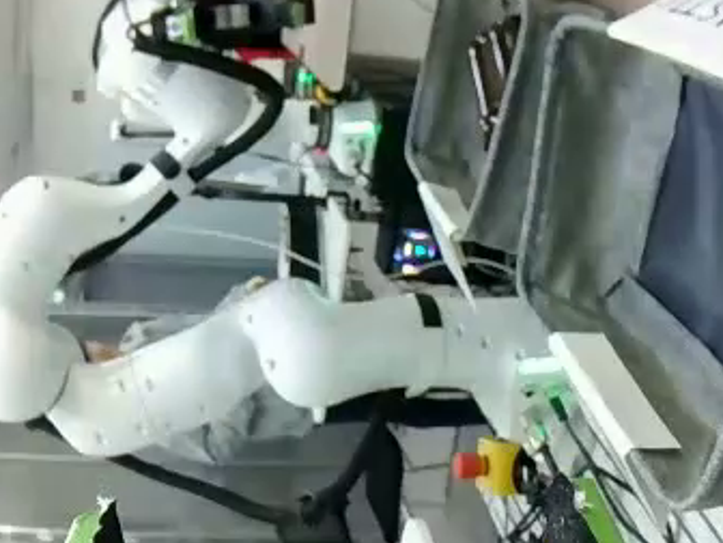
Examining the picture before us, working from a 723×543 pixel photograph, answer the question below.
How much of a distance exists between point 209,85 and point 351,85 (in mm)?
1210

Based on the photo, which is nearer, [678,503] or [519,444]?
[678,503]

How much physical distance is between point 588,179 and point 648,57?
0.107m

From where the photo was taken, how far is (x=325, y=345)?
835mm

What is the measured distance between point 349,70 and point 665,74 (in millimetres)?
1557

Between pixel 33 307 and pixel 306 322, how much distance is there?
0.299 metres

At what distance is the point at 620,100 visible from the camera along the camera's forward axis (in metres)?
0.558

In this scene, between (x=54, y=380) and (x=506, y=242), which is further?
(x=54, y=380)

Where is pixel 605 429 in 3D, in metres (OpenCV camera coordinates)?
(0.150, 0.094, 0.457)

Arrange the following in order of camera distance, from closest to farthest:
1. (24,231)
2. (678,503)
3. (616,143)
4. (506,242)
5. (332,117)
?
(678,503) → (616,143) → (506,242) → (24,231) → (332,117)

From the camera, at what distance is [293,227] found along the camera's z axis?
2328 millimetres

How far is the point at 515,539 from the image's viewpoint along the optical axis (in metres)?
0.977

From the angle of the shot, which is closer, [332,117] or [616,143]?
[616,143]

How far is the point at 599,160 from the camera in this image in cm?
58.0

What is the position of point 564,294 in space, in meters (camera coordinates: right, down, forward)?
(0.160, 0.016, 0.603)

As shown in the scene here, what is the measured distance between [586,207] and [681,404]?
178 mm

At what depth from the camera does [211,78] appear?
2.602ft

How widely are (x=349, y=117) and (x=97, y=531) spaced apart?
187.4 centimetres

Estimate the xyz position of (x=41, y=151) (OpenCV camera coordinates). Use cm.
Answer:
(-220.7, -86.0, 512.6)

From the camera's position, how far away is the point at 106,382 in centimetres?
82.7

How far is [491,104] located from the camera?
778mm

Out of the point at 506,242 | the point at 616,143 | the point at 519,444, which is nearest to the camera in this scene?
the point at 616,143

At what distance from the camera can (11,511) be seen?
3271 millimetres
